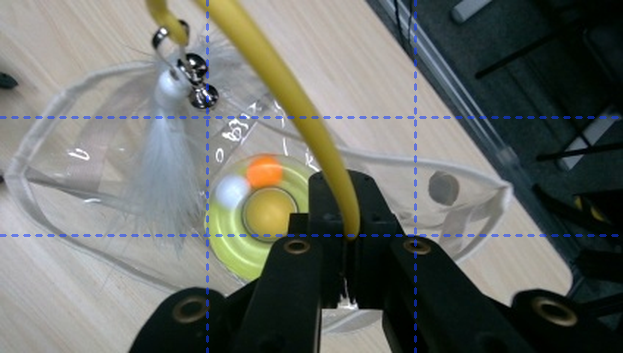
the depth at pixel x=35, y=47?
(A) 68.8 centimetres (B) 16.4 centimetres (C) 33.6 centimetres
C

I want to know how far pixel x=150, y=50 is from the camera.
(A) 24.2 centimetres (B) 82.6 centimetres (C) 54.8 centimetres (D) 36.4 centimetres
D

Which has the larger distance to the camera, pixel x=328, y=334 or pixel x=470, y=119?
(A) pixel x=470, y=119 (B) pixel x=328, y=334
A

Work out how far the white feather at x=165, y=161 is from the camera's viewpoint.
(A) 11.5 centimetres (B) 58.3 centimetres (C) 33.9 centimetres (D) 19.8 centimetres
C

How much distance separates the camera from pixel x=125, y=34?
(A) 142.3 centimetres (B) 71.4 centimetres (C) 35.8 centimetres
C

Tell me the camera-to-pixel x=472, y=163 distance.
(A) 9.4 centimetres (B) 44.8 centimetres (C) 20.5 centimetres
B

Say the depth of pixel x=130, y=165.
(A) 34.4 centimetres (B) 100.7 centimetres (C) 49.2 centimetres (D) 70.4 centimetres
A

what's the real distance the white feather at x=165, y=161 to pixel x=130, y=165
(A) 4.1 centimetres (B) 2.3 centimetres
A

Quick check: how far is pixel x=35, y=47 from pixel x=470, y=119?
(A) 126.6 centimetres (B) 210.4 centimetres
A

